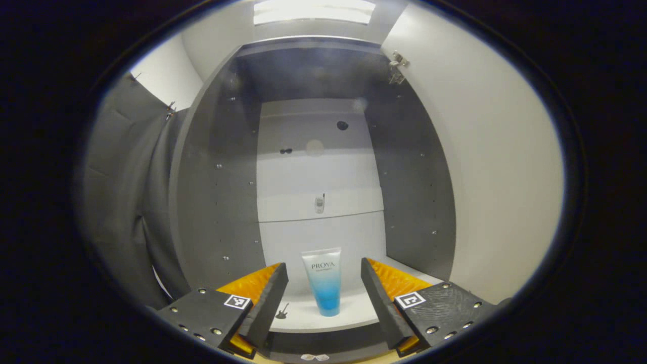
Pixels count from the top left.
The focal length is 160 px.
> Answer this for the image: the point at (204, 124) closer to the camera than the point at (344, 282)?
Yes.
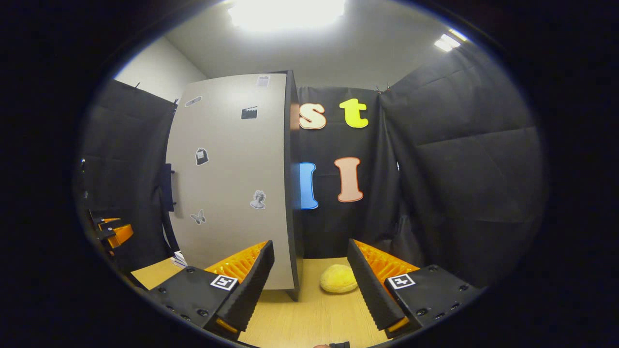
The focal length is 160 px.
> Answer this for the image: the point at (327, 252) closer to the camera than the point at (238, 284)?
No.
